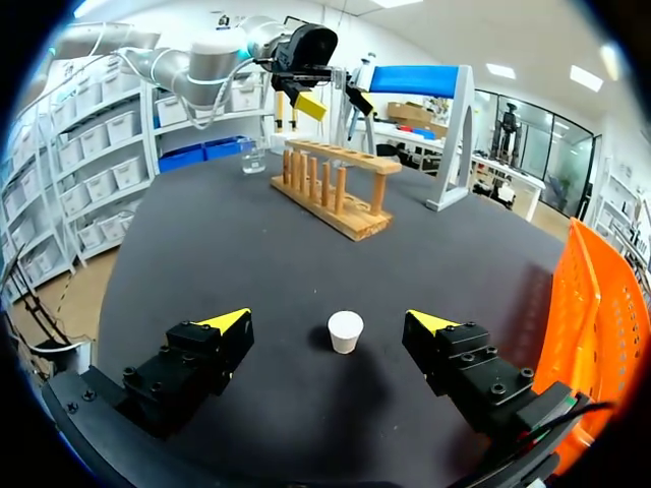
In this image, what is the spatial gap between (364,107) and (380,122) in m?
2.23

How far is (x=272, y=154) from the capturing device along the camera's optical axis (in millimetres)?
689

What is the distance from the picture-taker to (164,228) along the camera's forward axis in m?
0.26

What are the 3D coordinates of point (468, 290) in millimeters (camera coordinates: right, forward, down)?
(137, 176, 52)

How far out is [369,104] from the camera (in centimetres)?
26.4

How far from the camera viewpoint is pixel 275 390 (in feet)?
0.34

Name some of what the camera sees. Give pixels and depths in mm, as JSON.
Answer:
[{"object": "stopper", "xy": [345, 332], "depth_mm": 117}]

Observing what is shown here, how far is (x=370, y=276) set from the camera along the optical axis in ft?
0.65

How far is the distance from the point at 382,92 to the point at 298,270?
428mm

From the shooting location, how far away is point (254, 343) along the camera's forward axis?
134 mm

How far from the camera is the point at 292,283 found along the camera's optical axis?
0.19 meters

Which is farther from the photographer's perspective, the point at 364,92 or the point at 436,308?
the point at 364,92

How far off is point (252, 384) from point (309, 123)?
2.86 m

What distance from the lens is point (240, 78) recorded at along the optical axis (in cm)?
154.0

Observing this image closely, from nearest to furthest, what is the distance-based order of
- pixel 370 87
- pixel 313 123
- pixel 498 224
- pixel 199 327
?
pixel 199 327 → pixel 498 224 → pixel 370 87 → pixel 313 123

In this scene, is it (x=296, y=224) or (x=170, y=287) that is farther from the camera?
(x=296, y=224)

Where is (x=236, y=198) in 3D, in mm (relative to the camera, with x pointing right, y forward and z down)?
(-164, 348, -68)

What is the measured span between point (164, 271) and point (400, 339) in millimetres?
243
